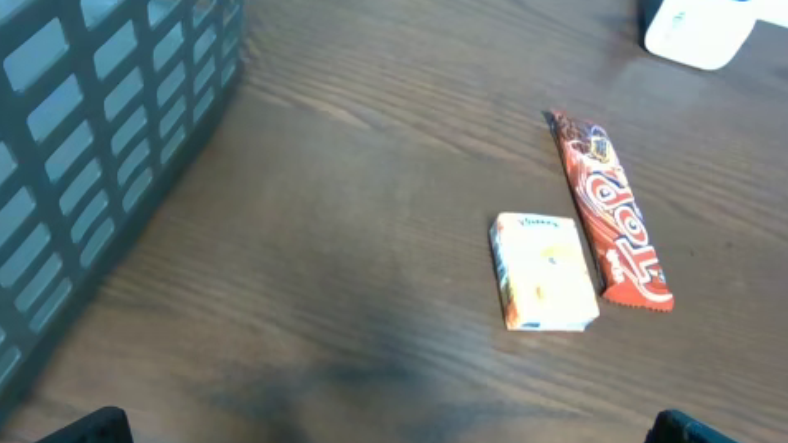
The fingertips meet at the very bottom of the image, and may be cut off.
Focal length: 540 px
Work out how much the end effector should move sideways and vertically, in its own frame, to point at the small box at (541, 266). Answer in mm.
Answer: Right: 94 millimetres / down: 80 millimetres
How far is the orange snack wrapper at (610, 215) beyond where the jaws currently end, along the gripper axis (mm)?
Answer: 278 millimetres
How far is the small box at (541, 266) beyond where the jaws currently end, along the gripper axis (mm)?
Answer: 218 millimetres
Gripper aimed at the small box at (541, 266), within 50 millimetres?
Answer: Nope
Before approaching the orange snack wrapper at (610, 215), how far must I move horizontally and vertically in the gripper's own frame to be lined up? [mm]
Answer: Right: 157 millimetres / down: 71 millimetres
